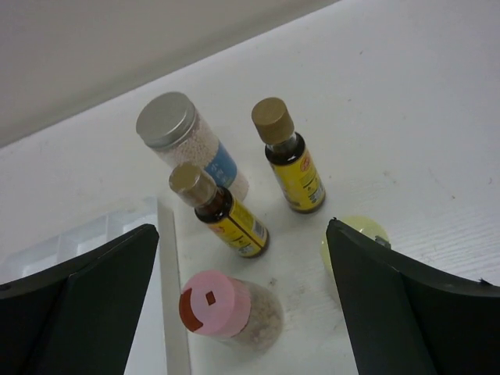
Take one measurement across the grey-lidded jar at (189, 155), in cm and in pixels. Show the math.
Actual size ≈ 5.5 cm
Edges: (173, 167), (216, 136)
Size in the image = √((216 − 173)² + (167 − 136)²) = 53 px
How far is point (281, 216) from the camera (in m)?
0.36
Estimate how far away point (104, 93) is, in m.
0.62
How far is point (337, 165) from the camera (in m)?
0.37
